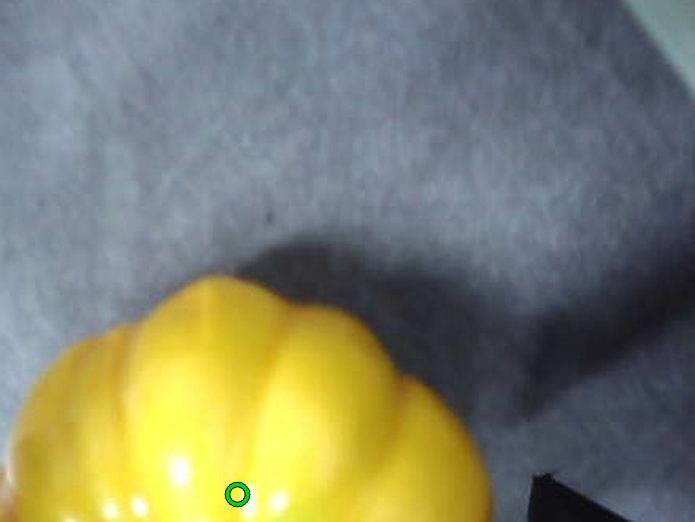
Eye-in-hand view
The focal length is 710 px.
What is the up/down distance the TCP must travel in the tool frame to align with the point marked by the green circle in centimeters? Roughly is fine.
2 cm up
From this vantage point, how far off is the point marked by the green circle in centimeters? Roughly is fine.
9 cm
